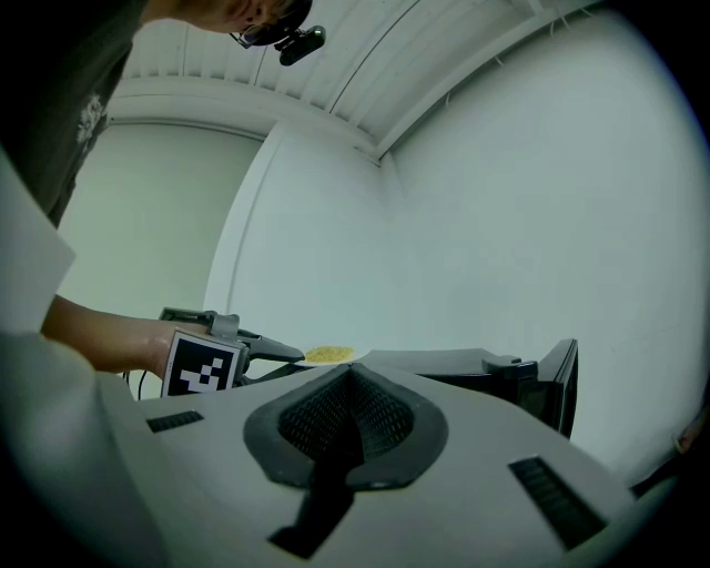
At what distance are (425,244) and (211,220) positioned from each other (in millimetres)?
1248

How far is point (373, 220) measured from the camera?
3.551 ft

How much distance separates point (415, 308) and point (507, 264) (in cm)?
53.5

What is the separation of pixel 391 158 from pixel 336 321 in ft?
4.686

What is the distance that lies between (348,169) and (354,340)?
1.139m

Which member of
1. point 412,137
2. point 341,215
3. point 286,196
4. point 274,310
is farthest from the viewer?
point 412,137

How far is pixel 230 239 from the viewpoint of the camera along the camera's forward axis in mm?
629

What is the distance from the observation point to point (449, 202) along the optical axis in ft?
2.827

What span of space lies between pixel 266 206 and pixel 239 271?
348 millimetres

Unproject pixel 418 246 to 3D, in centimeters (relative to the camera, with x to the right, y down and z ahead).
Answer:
(41.0, -22.6, 100.9)

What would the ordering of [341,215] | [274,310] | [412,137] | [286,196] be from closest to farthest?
[274,310]
[286,196]
[341,215]
[412,137]

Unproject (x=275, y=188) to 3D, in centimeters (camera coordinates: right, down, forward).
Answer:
(-41.0, -50.1, 78.2)

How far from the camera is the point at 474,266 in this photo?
0.730 metres

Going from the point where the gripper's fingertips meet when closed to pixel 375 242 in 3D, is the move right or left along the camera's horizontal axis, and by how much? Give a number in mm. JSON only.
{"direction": "right", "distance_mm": 147}

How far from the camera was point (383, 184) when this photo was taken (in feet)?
4.075

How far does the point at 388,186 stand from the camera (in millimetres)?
1235

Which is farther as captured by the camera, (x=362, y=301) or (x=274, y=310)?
(x=362, y=301)

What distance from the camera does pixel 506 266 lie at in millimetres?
602

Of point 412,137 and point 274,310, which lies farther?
point 412,137

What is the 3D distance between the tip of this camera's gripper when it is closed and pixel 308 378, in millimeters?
26

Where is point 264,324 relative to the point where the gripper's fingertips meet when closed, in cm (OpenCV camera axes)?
(-35.9, 11.9, 53.7)

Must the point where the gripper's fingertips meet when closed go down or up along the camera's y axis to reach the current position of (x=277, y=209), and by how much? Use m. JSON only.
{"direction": "up", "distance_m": 0.423}

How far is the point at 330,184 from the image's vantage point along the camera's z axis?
0.967 m

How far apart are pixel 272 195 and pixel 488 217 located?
3.597ft

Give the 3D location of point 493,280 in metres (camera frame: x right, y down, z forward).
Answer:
(0.641, -0.013, 0.649)

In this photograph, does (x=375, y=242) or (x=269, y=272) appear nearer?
(x=269, y=272)

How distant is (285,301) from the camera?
2.324 ft
